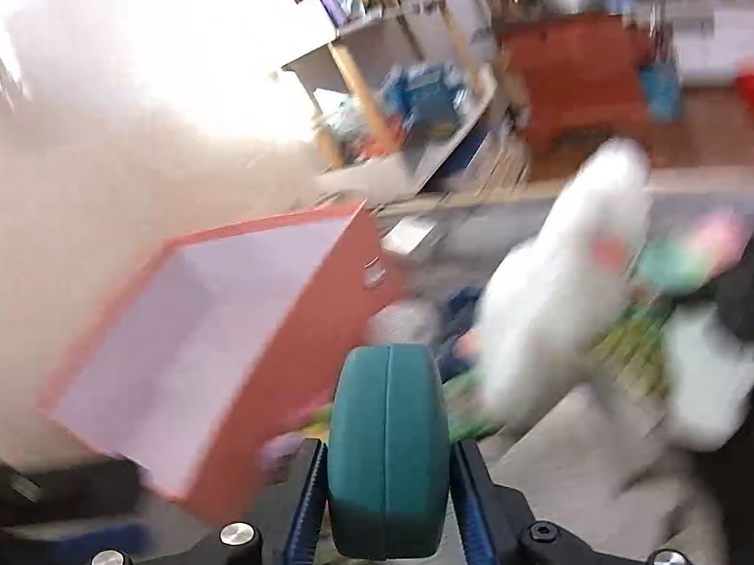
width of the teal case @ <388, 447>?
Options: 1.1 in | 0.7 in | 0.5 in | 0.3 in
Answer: 1.1 in
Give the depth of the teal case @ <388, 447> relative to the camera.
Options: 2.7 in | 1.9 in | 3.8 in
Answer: 3.8 in
